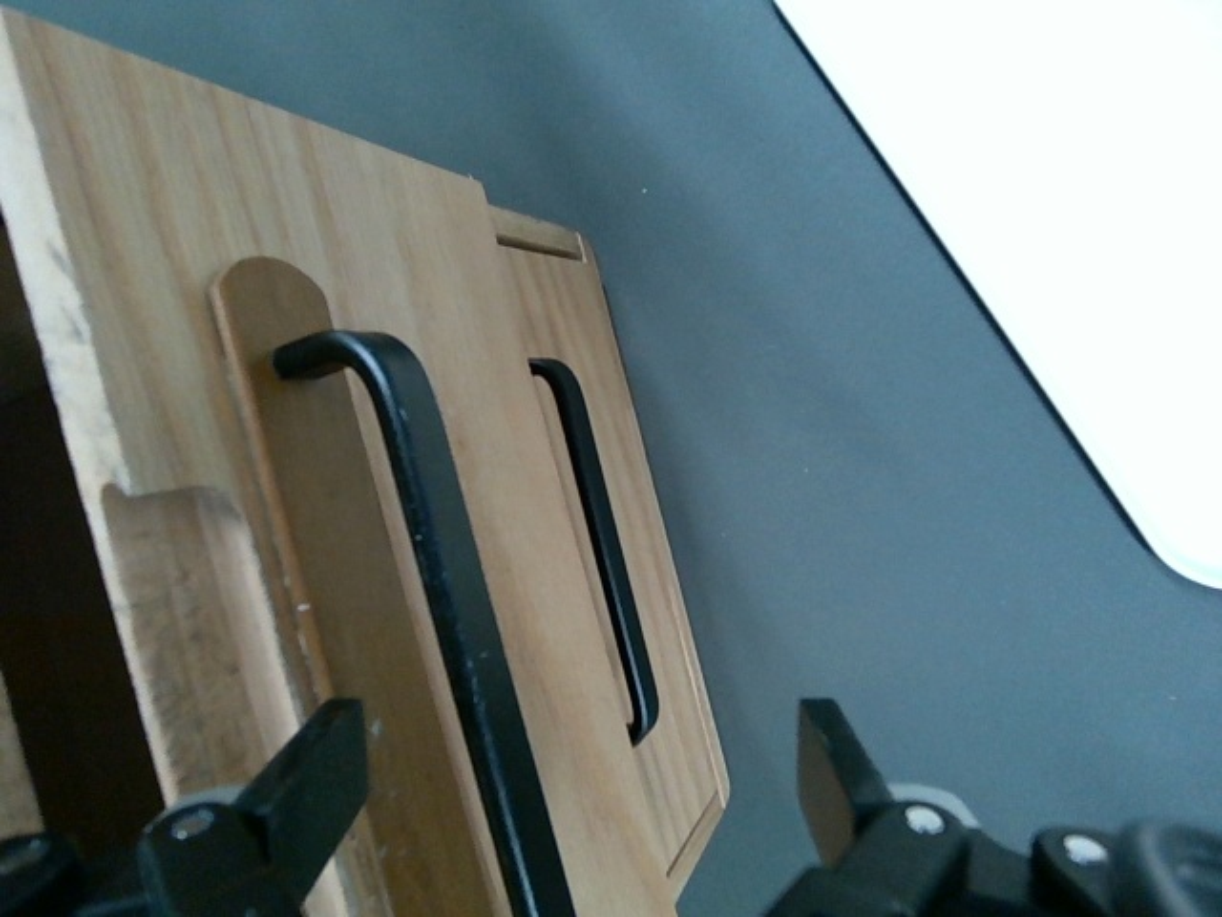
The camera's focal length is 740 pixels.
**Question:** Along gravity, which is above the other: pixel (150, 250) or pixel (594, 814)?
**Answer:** pixel (150, 250)

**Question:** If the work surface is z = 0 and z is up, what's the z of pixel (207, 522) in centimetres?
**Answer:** about 28.6 cm

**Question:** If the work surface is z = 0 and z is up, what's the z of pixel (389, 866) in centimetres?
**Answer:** about 28.0 cm

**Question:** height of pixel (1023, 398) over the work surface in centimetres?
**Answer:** about 0.0 cm

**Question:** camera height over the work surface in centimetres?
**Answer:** about 39.0 cm

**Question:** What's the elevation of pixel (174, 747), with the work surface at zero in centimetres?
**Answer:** about 30.7 cm

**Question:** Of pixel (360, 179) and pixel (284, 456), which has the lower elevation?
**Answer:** pixel (360, 179)

